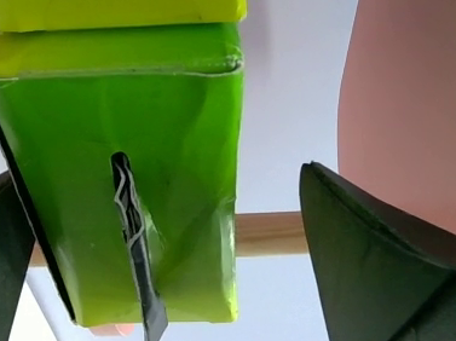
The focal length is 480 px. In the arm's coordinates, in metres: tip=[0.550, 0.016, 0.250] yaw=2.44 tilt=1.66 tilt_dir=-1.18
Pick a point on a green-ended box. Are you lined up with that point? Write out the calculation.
Green-ended box: pixel (153, 93)
Spot straight below the gripper: (174, 169)
Gap right in the picture ≈ -0.010 m
Gap up in the picture ≈ -0.057 m, ignoring height (the point only appears above the landing spot because of the viewpoint)
Picture right, in the arm's axes = (cos(yaw), sin(yaw)) = (cos(2.44), sin(2.44)) = (-0.764, 0.645)
Picture up, in the arm's axes = (-sin(yaw), cos(yaw)) = (-0.645, -0.764)
Move = gap right · picture right + gap up · picture up = -0.010 · (-0.764, 0.645) + (-0.057) · (-0.645, -0.764) = (0.044, 0.037) m
Goal = tip + move = (0.550, 0.016) + (0.044, 0.037) = (0.594, 0.053) m
Distance to move = √(0.044² + 0.037²) = 0.057 m
Lined up (within 0.02 m)? 0.057 ≥ 0.02, so no
